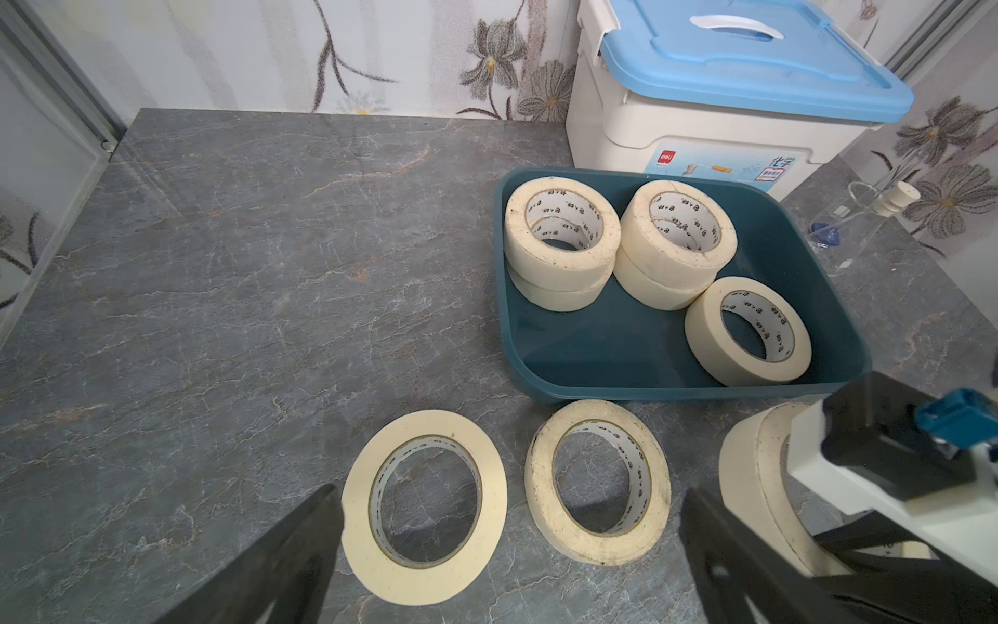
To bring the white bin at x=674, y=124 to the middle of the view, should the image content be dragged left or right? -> Left
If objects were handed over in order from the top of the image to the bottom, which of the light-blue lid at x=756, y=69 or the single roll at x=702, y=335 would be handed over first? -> The light-blue lid
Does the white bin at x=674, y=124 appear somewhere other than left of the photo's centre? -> Yes
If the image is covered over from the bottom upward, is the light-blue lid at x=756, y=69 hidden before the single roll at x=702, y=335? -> No
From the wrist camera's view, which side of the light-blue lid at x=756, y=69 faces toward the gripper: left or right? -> Left
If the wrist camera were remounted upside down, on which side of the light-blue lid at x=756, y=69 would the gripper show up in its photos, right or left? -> Right
